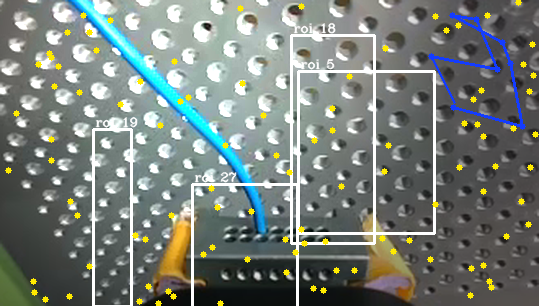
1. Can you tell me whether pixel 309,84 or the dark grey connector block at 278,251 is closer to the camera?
dark grey connector block at 278,251
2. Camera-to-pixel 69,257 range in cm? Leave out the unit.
32.5
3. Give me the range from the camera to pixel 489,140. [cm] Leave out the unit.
24.4
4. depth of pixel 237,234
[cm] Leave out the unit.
11.6
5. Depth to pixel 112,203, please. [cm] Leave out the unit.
29.1
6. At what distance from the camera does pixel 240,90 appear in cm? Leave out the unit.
23.9
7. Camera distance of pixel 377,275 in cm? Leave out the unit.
11.1
